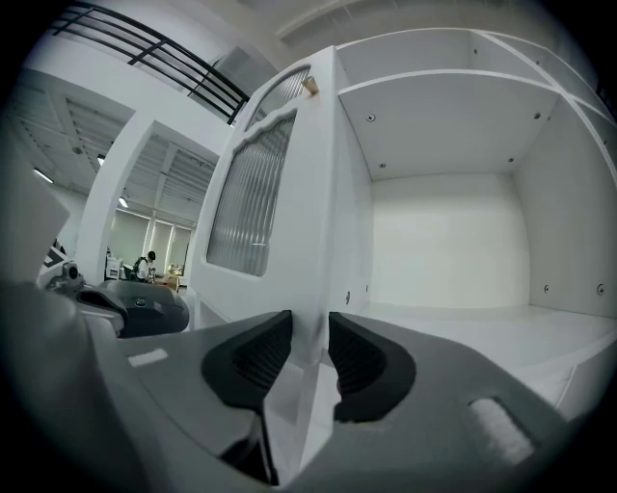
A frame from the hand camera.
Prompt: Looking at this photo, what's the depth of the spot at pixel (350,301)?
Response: Close to 15.7 centimeters.

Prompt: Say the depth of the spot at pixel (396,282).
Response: The camera is 27.5 centimeters from the spot at pixel (396,282).

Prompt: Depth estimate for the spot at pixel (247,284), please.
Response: It's roughly 13.8 centimeters from the lens.

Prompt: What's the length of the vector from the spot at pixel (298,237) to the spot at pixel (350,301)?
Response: They're about 9.8 centimeters apart.

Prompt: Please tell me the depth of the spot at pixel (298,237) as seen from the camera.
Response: About 12.1 centimeters.

